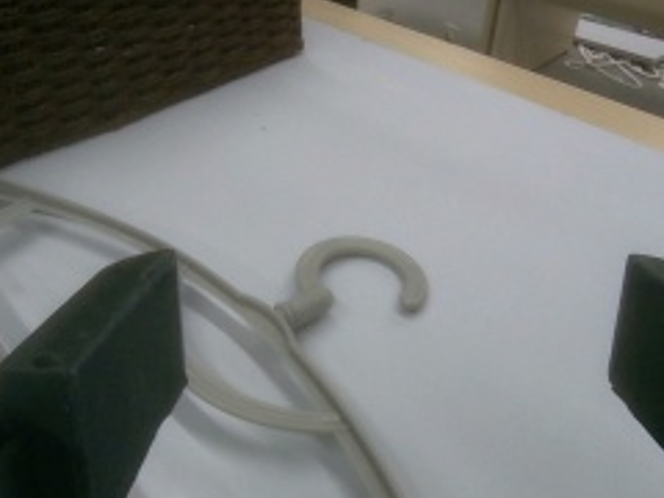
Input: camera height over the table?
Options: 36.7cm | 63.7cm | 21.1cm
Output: 21.1cm
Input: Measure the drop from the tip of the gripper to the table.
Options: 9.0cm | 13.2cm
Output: 13.2cm
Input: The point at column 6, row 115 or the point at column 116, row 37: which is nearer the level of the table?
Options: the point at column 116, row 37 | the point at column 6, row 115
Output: the point at column 6, row 115
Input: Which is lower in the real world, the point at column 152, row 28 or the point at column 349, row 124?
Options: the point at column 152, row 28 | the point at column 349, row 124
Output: the point at column 349, row 124
